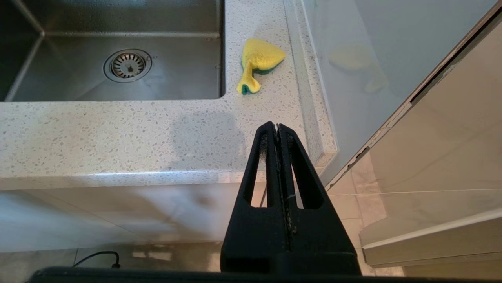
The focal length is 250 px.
> Is it correct to say that the drain strainer sits nearer to the camera than the sponge?
(A) no
(B) yes
(A) no
> To reach the drain strainer from the image centre, should the gripper move away from or towards the image's left edge?
(A) towards
(B) away from
(A) towards
> Suppose you list the objects from nearest to farthest relative to the camera. Is the sponge listed later than the drain strainer?
(A) no
(B) yes
(A) no
> Which direction, left or right as seen in the image, should the sponge be nudged to get it closer to the drain strainer?
(A) left
(B) right
(A) left
